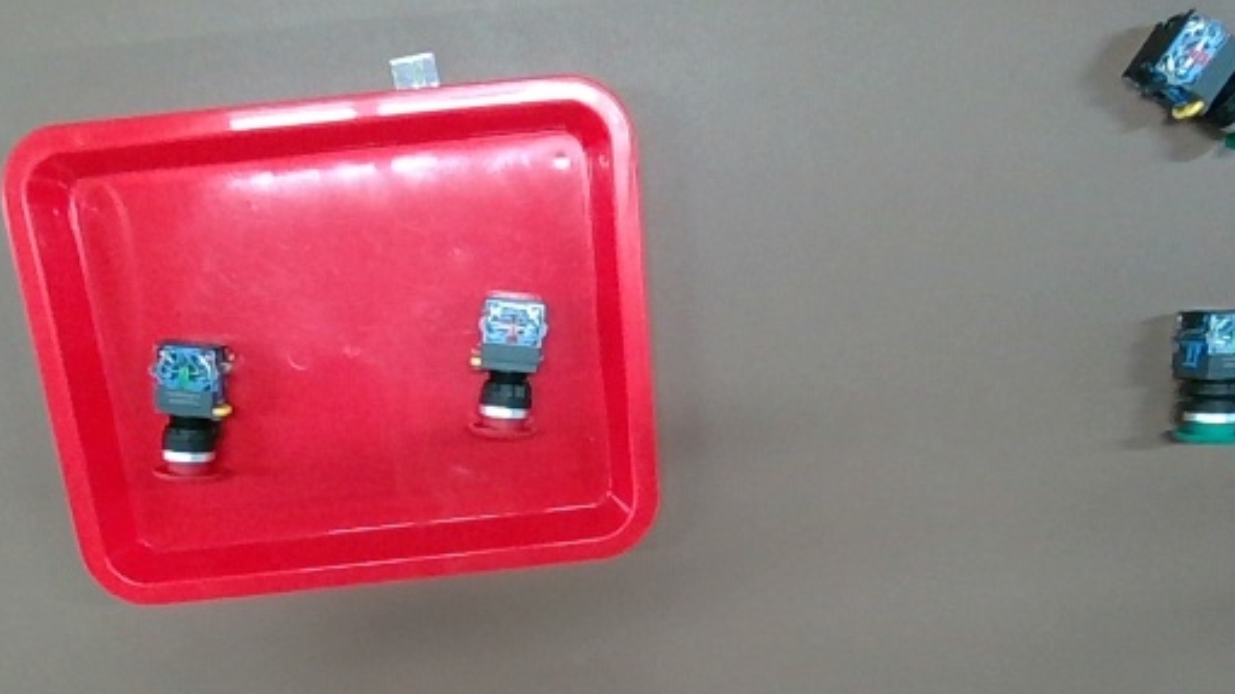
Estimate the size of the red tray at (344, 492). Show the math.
Physical size ≈ 33.0 cm
Edges: (40, 371), (646, 310)
Size in the image = √((646 - 40)² + (371 - 310)²) = 609 px
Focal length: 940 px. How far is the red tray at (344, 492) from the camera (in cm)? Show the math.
Depth = focal length · physical size / size in the image = 940 · 33.0 / 609 = 50.9 cm
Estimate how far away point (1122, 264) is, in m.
0.544
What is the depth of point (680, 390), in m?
0.551
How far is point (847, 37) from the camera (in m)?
0.506
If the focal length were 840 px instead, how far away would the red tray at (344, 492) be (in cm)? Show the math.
Depth = focal length · physical size / size in the image = 840 · 33.0 / 609 = 45.5 cm
